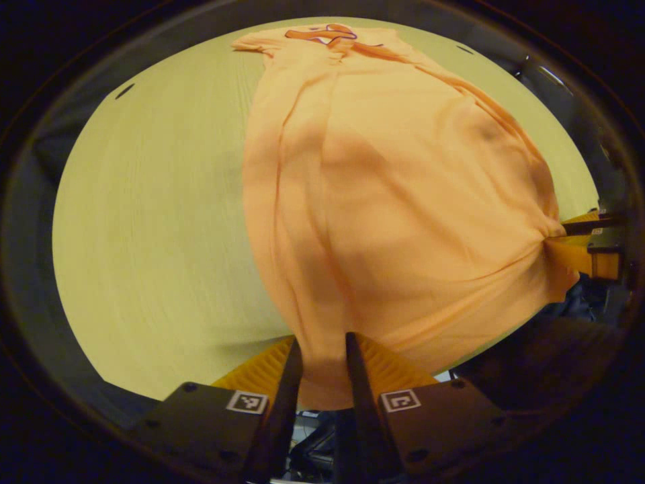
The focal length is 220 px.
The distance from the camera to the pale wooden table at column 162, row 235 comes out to 14.8 centimeters.
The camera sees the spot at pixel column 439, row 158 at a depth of 14.4 centimeters.
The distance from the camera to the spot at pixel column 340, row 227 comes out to 14.1 centimeters.
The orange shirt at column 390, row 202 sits 14.3 centimeters from the camera.
